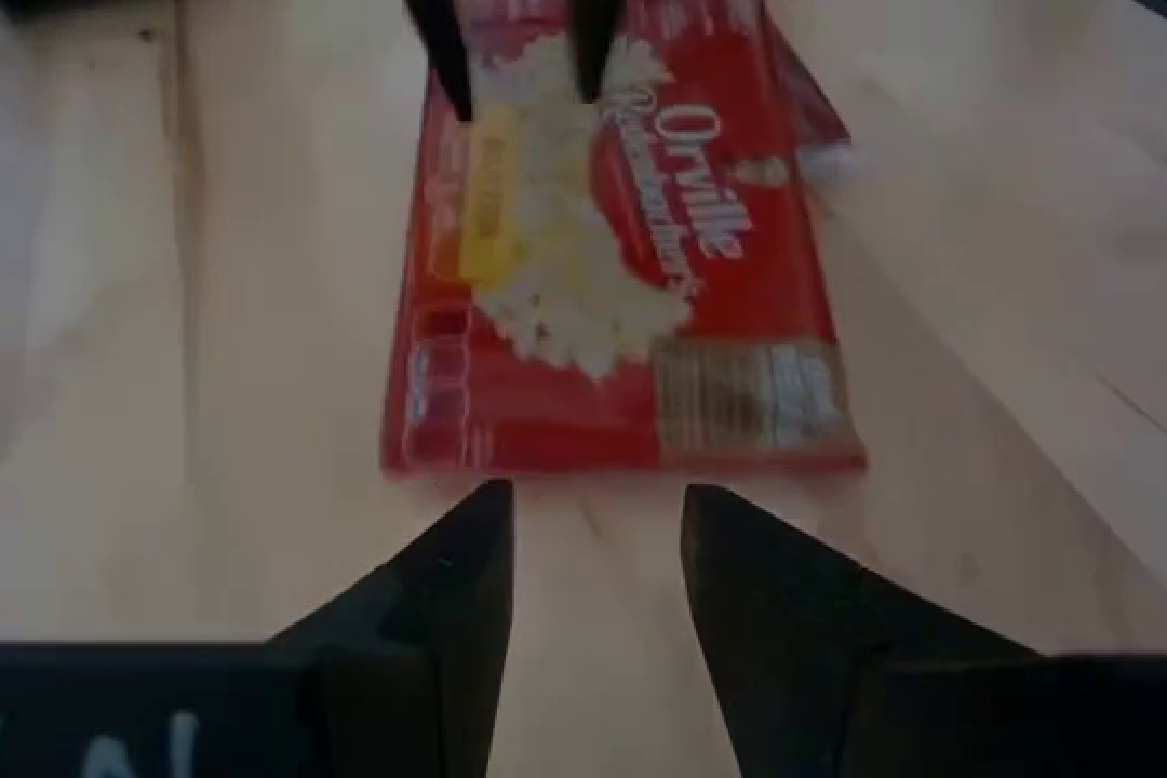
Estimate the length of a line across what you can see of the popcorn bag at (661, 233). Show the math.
True size ≈ 10.2 cm
Endpoints: (408, 237), (810, 231)
Size in the image = sqrt((810 - 408)^2 + (237 - 231)^2) = 402 px
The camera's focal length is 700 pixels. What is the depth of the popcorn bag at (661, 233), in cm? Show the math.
Distance = focal length * true size / size in the image = 700 * 10.2 / 402 = 17.8 cm
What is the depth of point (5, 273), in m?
0.22
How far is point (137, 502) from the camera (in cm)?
17.0
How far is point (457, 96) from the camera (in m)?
0.16
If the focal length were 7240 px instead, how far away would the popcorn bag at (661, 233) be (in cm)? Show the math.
Distance = focal length * true size / size in the image = 7240 * 10.2 / 402 = 183.7 cm
